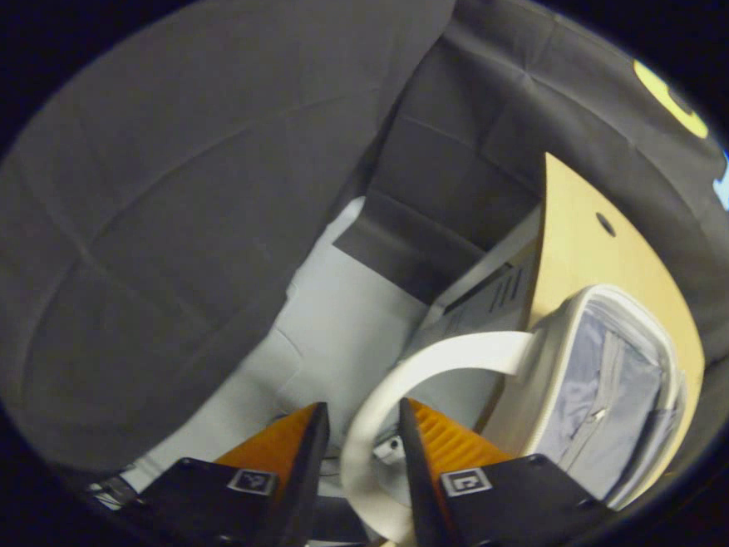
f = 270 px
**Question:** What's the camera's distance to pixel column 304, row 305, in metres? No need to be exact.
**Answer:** 1.09 metres.

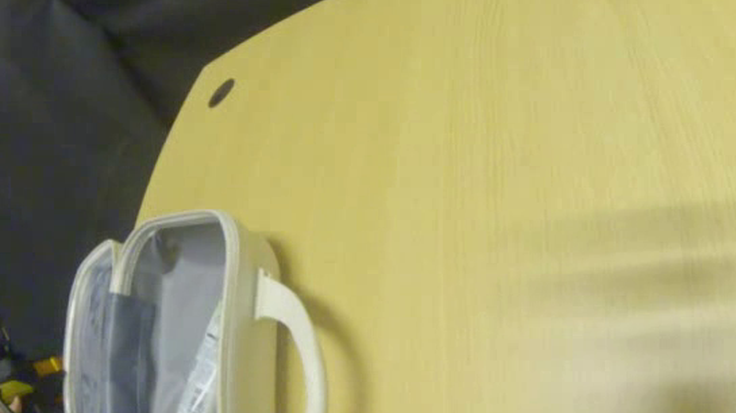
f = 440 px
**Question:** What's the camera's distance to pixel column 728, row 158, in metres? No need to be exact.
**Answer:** 0.19 metres.

